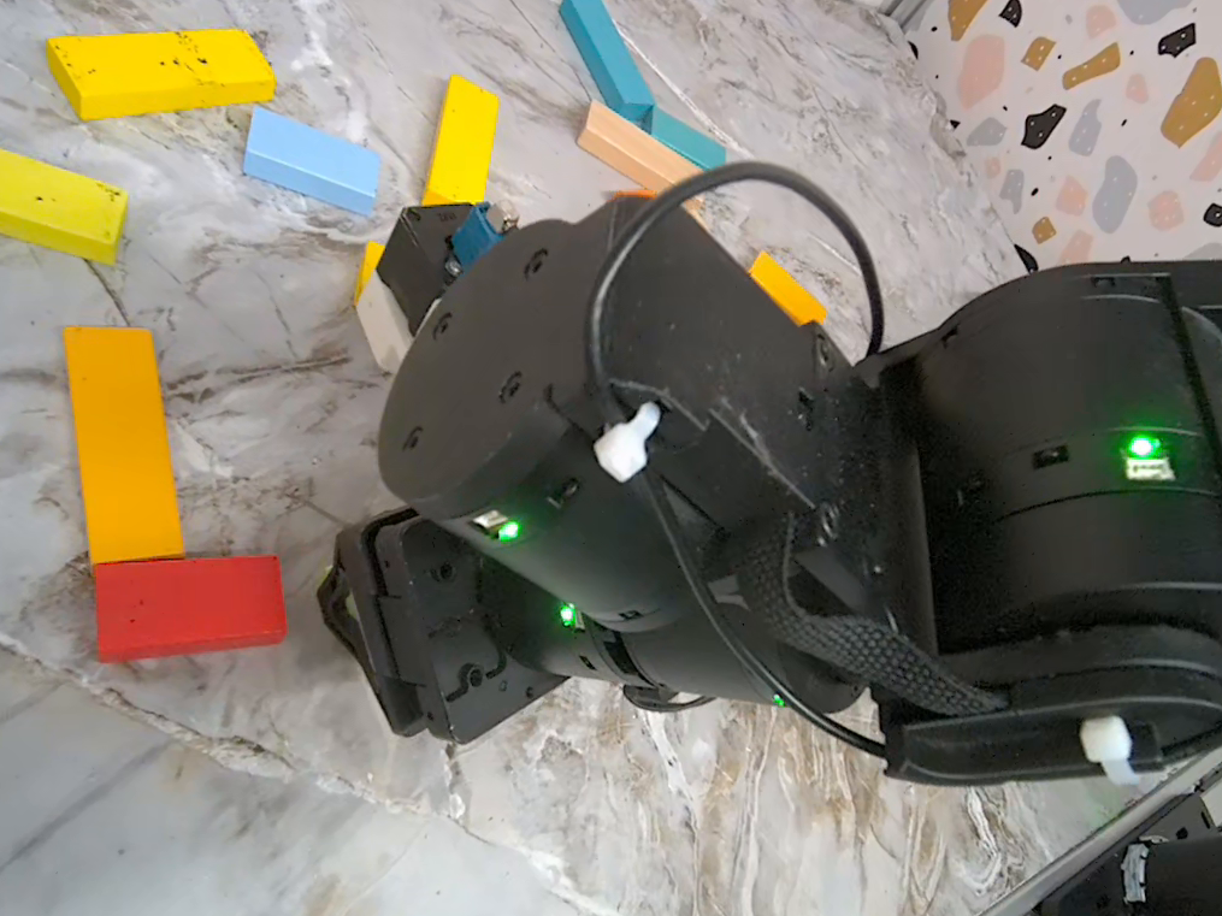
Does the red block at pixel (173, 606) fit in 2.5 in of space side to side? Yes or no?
Yes.
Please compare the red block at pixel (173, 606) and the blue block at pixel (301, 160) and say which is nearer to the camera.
The red block is the nearer one.
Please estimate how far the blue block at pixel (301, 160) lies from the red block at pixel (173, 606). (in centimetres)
About 21.0 cm.
